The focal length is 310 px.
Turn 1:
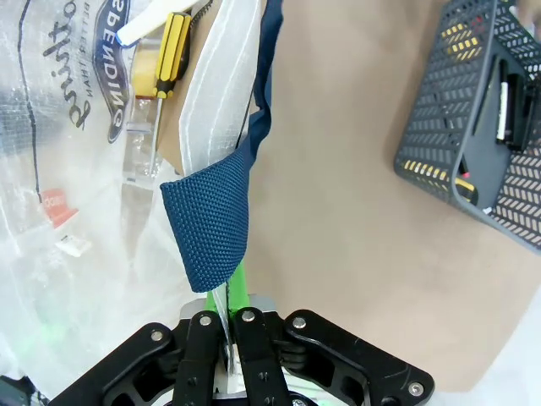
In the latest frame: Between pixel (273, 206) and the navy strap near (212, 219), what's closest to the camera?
Between pixel (273, 206) and the navy strap near (212, 219), the one more in the foreground is the navy strap near (212, 219).

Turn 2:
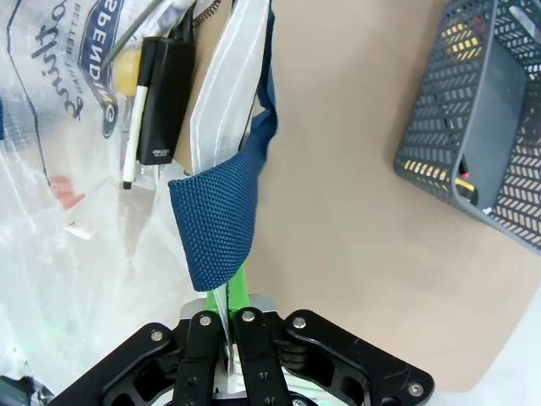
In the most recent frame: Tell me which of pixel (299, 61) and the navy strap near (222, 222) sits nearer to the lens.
Of pixel (299, 61) and the navy strap near (222, 222), the shallower in depth is the navy strap near (222, 222).

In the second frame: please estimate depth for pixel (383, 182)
Pixel (383, 182) is at a depth of 370 millimeters.

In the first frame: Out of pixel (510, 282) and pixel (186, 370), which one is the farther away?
Ranking pixel (510, 282) and pixel (186, 370) by depth, the farther comes out as pixel (510, 282).

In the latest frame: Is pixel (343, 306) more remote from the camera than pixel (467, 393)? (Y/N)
N.

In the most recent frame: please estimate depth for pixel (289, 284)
The estimated depth of pixel (289, 284) from the camera is 390 millimeters.

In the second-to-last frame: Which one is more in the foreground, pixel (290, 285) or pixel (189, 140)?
Between pixel (290, 285) and pixel (189, 140), the one that comes first in depth is pixel (189, 140).

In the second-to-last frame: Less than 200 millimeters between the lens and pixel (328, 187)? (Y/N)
N.

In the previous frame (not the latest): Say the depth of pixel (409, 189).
The distance from the camera to pixel (409, 189) comes out to 374 millimeters.

